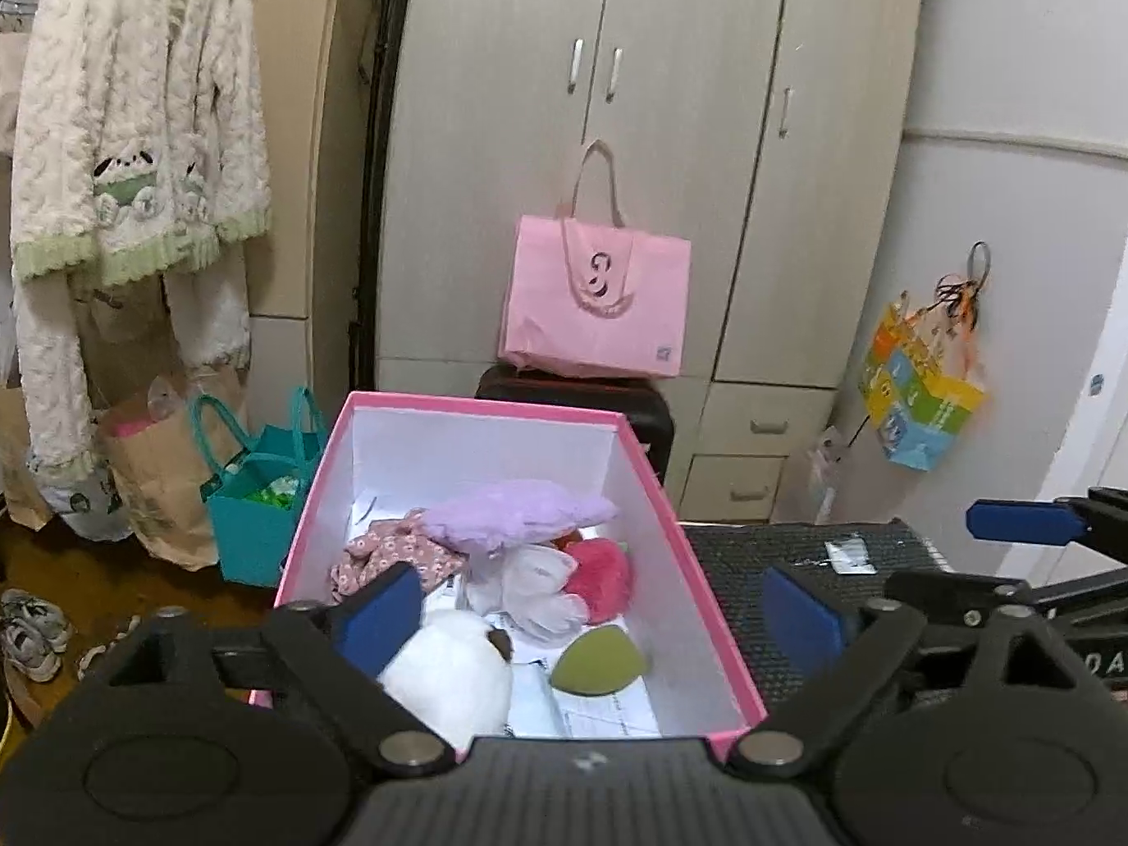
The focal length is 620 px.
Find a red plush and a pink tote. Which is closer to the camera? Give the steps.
Red plush: pixel (604, 578), depth ≈ 38.9 cm
Pink tote: pixel (600, 297), depth ≈ 105.4 cm
Comparison: 38.9 < 105.4
Closer: red plush
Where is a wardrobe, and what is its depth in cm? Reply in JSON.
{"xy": [741, 63], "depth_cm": 100.0}
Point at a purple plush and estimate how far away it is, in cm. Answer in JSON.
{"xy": [499, 515], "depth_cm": 36.0}
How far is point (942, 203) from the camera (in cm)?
103.8
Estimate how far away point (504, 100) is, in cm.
97.1
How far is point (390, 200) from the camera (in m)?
1.017
